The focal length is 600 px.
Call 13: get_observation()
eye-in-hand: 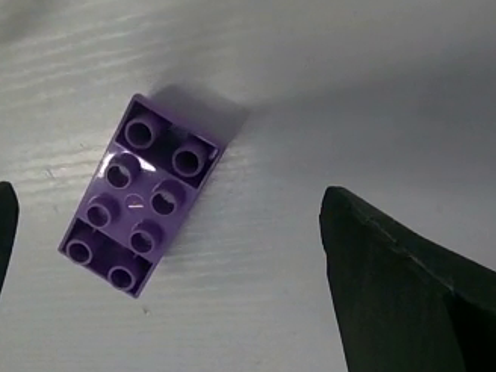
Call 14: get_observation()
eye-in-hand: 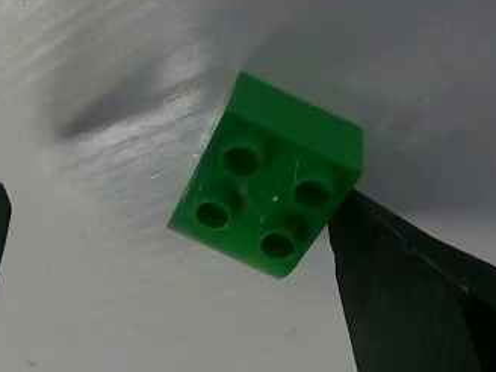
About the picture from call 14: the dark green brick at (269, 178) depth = 0.13 meters.
